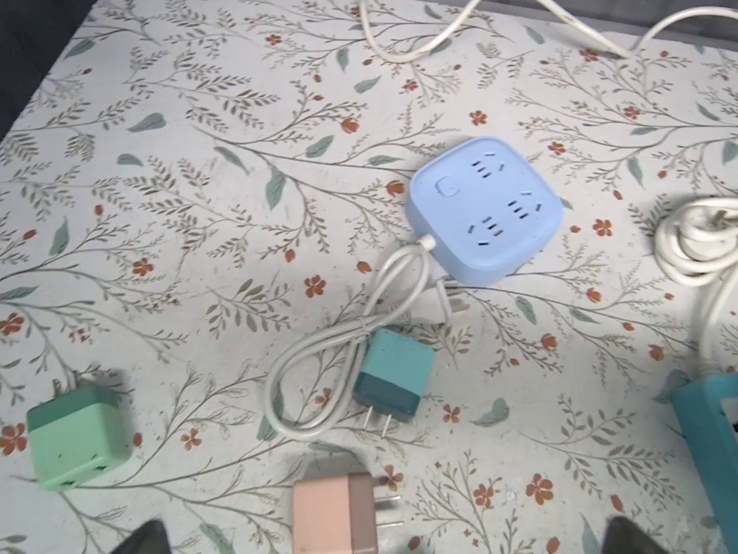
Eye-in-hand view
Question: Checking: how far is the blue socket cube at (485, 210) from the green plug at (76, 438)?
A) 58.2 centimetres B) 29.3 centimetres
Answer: B)

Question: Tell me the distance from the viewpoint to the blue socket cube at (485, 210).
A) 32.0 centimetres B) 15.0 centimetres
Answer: A)

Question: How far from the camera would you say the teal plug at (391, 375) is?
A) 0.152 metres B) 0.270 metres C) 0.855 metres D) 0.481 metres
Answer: B)

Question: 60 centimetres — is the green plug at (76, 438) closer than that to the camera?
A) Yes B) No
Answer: A)

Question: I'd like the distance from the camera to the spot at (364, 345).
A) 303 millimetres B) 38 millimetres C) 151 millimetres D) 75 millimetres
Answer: A)

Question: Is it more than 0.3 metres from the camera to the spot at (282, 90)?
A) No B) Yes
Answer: B)

